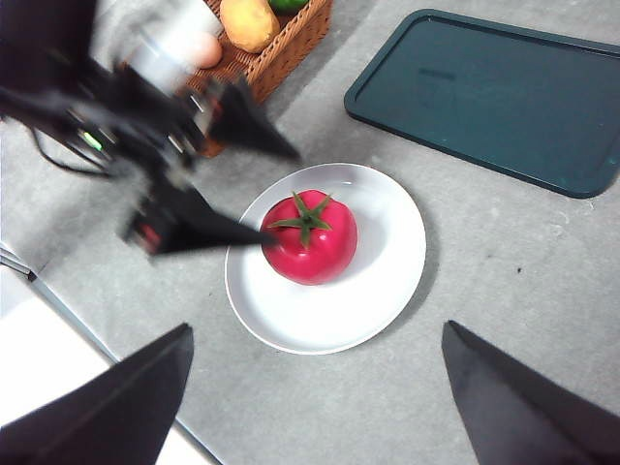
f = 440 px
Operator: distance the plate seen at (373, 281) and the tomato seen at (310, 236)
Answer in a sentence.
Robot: The real-world distance between the plate seen at (373, 281) and the tomato seen at (310, 236) is approximately 0.076 metres.
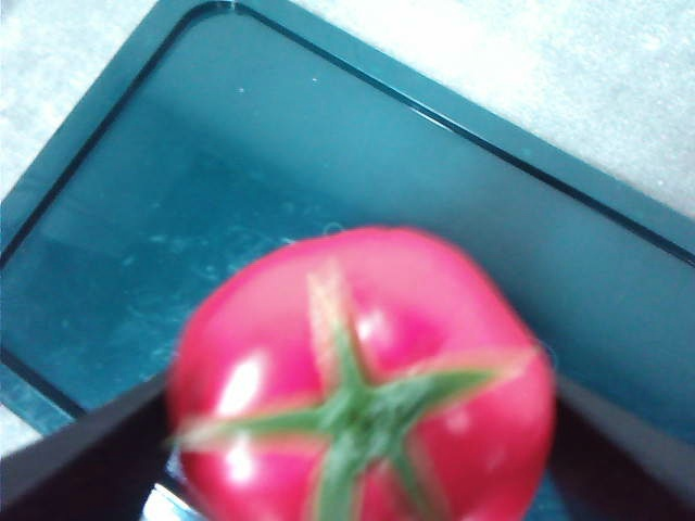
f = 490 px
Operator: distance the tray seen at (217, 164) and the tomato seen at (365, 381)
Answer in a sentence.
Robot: The real-world distance between the tray seen at (217, 164) and the tomato seen at (365, 381) is approximately 0.105 metres.
